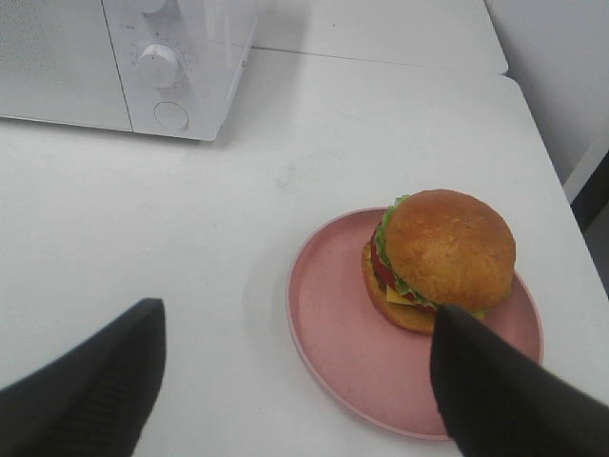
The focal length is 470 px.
### Which one's nearer to the gripper jaws — the burger at (443,257) or the pink plate at (329,314)?
The burger

